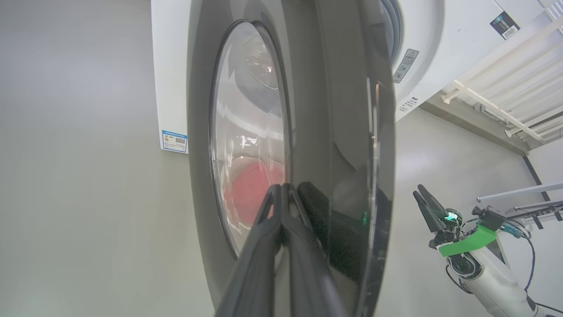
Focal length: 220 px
How far from the camera would you say point [415, 56] is? Report lengths in cm. Tell me briefly.

I'd estimate 38.0 centimeters.

Need depth of point [64, 165] from the camera. Report lengths in cm. Tell me briefly.

Somewhere near 57.9 centimeters.

Depth estimate for point [449, 99], please. Report lengths in cm. Tell me briefly.

Roughly 159.5 centimeters.

Depth check: is point [461, 90] in front of point [45, 55] from the camera's point of view?

nope

Need the closer of point [67, 174] and point [64, 101] to the camera. Tell me briefly.

It's point [67, 174].

Kindly provide the distance between point [415, 56] and point [461, 90]. Report lengths in cm. Tell me briefly.

Best guess: 159.8 centimeters.

Give an estimate of the distance between point [449, 99] and point [67, 174]. Report lengths in cm. Tell me briefly.

Estimated: 220.3 centimeters.

